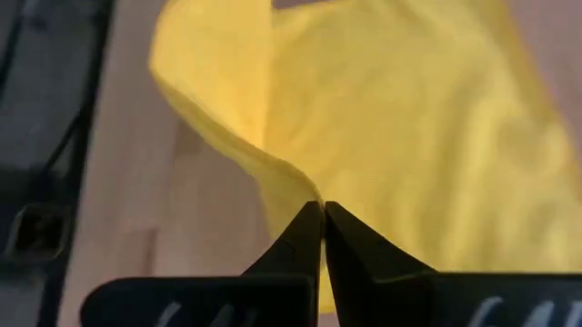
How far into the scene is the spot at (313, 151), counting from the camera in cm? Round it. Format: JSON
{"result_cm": 27}
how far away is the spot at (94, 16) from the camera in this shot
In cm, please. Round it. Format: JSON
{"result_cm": 37}
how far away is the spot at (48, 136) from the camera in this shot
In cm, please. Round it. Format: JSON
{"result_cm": 33}
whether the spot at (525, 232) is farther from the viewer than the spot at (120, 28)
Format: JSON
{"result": false}
